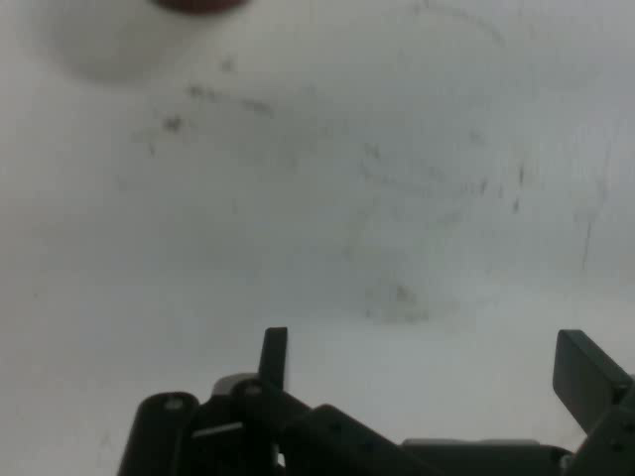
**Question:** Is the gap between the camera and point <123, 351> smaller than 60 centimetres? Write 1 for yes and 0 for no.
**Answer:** 1

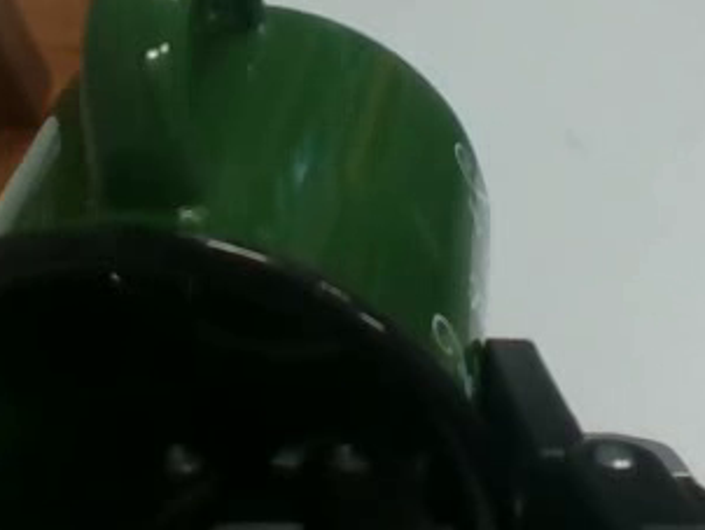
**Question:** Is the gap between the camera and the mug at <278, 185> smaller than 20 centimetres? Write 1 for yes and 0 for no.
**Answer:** 1

